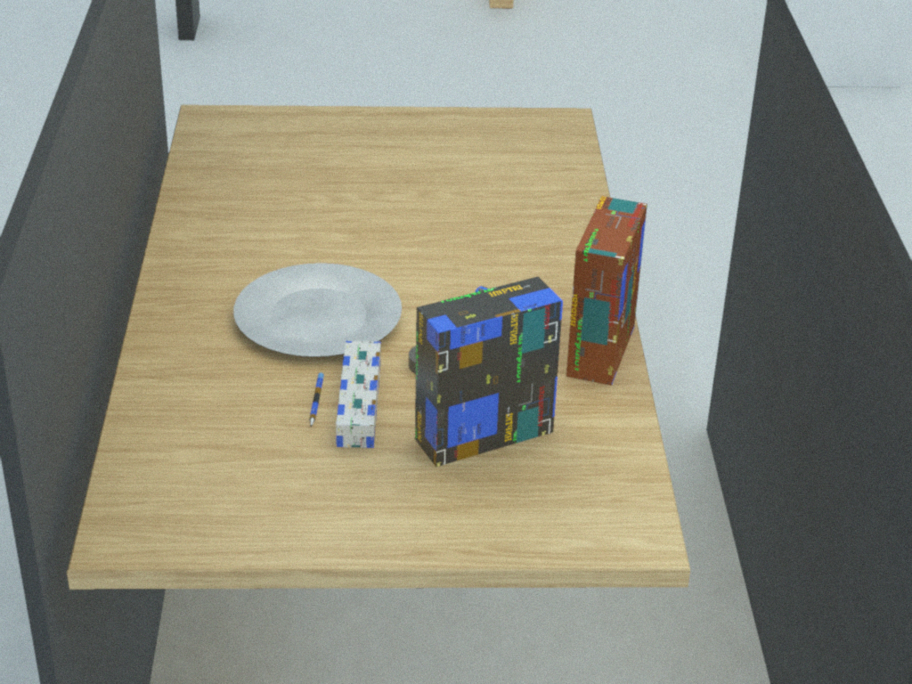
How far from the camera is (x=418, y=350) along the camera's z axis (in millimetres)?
1962

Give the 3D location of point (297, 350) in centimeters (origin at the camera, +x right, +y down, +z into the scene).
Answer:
(-21.2, 1.1, 217.8)

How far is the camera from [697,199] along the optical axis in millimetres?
4005

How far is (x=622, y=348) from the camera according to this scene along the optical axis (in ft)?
7.156

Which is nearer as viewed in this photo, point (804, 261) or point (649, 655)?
point (804, 261)

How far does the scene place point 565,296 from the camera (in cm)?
232.7

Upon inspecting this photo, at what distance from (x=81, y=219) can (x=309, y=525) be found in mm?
504

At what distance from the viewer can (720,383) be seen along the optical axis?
3111 mm

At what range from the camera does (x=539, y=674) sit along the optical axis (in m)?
2.693

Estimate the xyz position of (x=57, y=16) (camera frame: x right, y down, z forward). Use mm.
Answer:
(-1180, -963, 4813)

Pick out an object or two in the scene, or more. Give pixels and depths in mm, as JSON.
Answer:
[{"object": "plate", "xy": [316, 309], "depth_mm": 2277}]

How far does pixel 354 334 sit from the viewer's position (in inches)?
87.57

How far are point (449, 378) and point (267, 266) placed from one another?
53.6cm

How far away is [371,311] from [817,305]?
66.2cm

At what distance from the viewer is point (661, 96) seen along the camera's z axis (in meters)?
4.470

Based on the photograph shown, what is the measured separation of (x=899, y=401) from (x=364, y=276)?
770mm

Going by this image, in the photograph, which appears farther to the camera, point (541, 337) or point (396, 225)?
point (396, 225)

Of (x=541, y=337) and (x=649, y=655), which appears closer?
(x=541, y=337)
